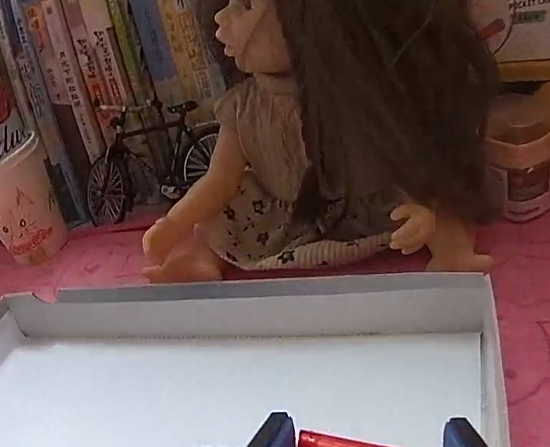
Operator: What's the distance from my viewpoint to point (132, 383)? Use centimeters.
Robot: 29.2 centimeters
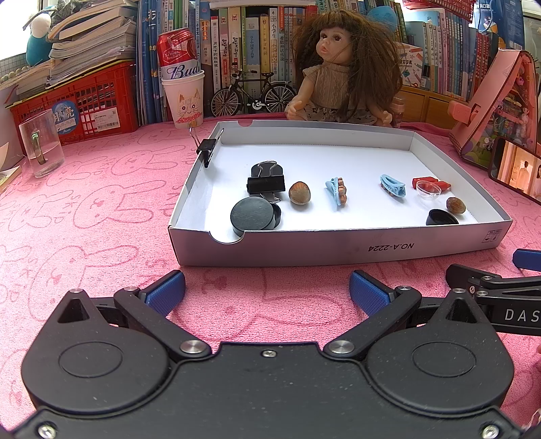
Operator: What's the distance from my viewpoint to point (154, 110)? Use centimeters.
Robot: 44.4 centimeters
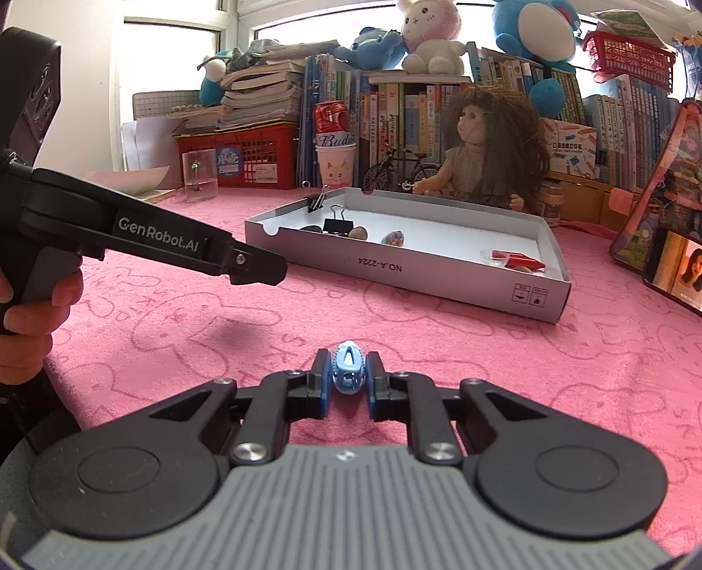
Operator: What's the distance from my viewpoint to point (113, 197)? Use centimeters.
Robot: 8.3 centimeters
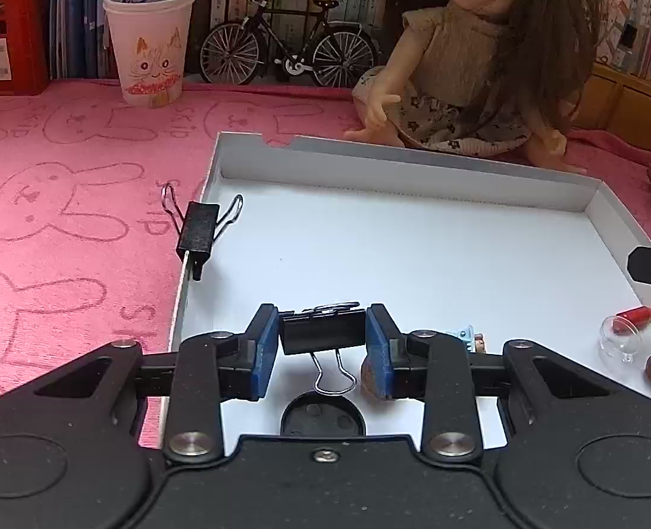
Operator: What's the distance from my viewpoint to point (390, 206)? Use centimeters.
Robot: 28.7 centimeters
